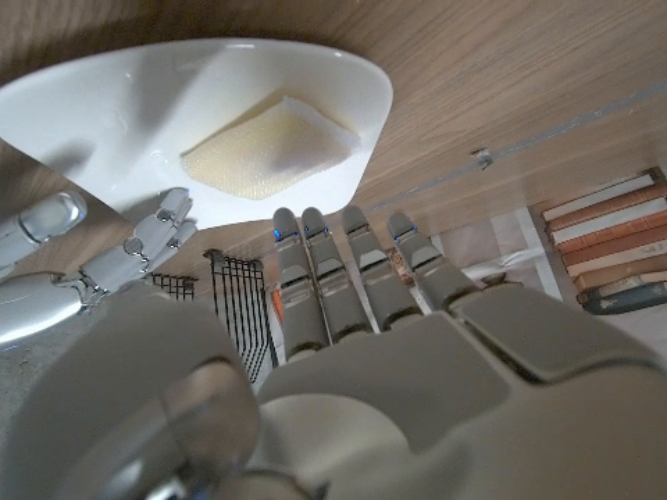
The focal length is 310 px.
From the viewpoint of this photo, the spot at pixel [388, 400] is 2 inches away.
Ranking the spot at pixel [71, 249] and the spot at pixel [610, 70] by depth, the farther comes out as the spot at pixel [71, 249].
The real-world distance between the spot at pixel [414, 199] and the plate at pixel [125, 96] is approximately 13 inches.
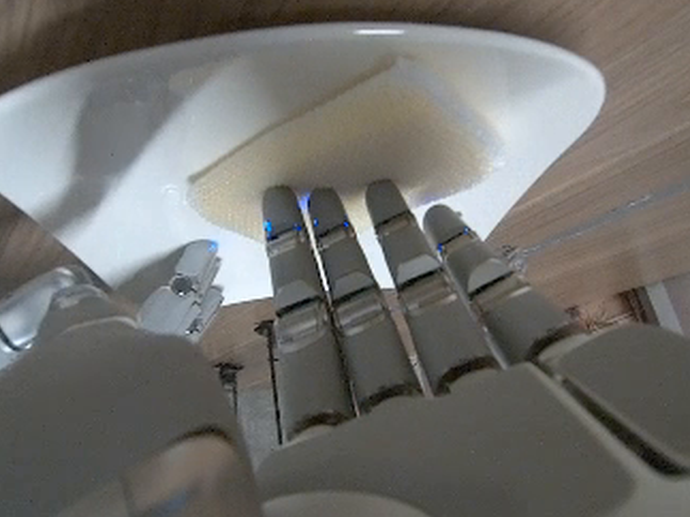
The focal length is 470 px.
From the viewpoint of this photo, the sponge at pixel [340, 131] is 6 inches away.
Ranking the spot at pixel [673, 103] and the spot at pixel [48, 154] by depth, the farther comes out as the spot at pixel [673, 103].
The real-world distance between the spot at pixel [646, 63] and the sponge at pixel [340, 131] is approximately 5 inches.
